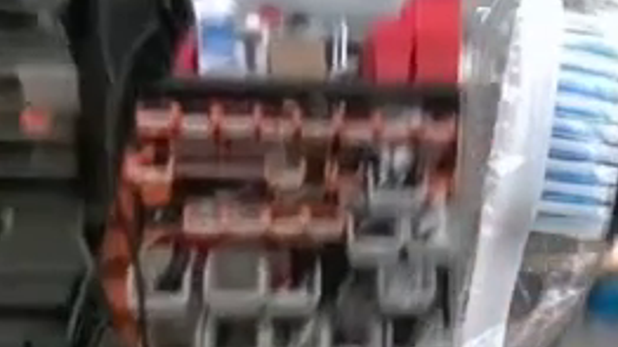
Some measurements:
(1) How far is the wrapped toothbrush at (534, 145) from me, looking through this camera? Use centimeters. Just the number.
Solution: 9.9
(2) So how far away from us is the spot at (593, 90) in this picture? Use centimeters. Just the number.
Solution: 10.1
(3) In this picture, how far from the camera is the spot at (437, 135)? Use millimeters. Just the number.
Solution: 1993
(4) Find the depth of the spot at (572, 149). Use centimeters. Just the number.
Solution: 10.1
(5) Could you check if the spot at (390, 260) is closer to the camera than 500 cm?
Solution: Yes
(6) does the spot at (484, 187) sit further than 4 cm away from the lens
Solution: Yes
